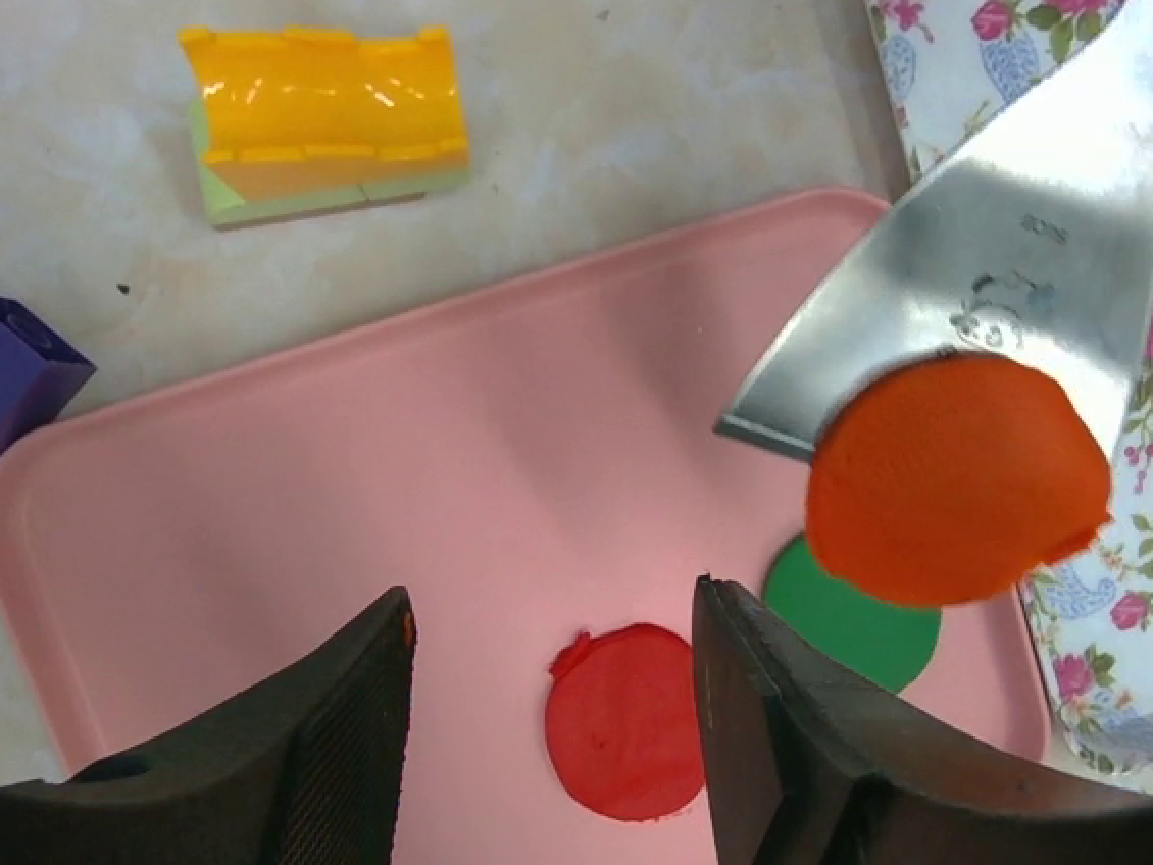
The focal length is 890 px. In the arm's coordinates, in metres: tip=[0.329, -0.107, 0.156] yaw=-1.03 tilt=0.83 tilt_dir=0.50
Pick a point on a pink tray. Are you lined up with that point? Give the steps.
Pink tray: at (470, 453)
Where the gripper would land if it went straight down: (543, 533)
Error right in the image ≈ -0.025 m
Error up in the image ≈ 0.025 m
Image right, in the arm's axes = (cos(yaw), sin(yaw)) = (cos(-1.03), sin(-1.03)) = (0.515, -0.857)
Image up, in the arm's axes = (-sin(yaw), cos(yaw)) = (0.857, 0.515)
Move = error right × image right + error up × image up = -0.025 × (0.515, -0.857) + 0.025 × (0.857, 0.515) = (0.009, 0.034) m
Target = tip + move = (0.329, -0.107) + (0.009, 0.034) = (0.338, -0.073) m
Distance to move = √(0.009² + 0.034²) = 0.035 m
Lined up (within 0.02 m)? 0.035 ≥ 0.02, so no
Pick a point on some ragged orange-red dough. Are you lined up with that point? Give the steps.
Ragged orange-red dough: at (962, 468)
Where the gripper would land if it went straight down: (543, 533)
Error right in the image ≈ 0.077 m
Error up in the image ≈ 0.023 m
Image right, in the arm's axes = (cos(yaw), sin(yaw)) = (cos(-1.03), sin(-1.03)) = (0.515, -0.857)
Image up, in the arm's axes = (-sin(yaw), cos(yaw)) = (0.857, 0.515)
Move = error right × image right + error up × image up = 0.077 × (0.515, -0.857) + 0.023 × (0.857, 0.515) = (0.059, -0.054) m
Target = tip + move = (0.329, -0.107) + (0.059, -0.054) = (0.388, -0.161) m
Distance to move = √(0.059² + (-0.054)²) = 0.080 m
Lined up (within 0.02 m)? 0.080 ≥ 0.02, so no
